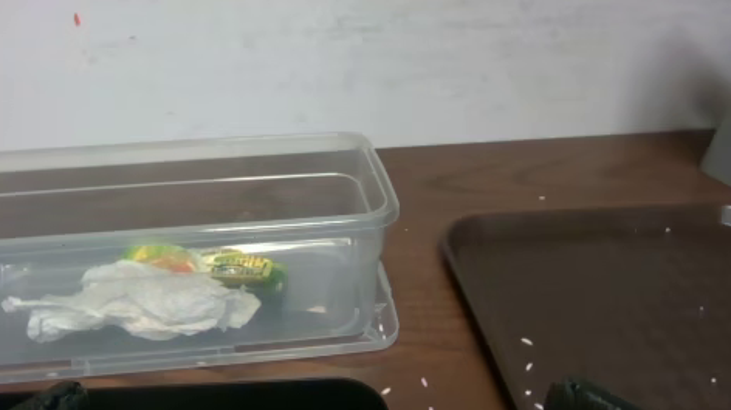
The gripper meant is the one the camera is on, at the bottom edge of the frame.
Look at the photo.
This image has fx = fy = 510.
**Question:** Work out how far left or right the brown tray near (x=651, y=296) is from the claw. Report lengths in cm. Round it.
**Answer:** 24 right

**Question:** Compute the distance along the gripper's forward axis from the finger tips to the brown tray. Report lengths in cm. Round it. Just the number.
**Answer:** 23

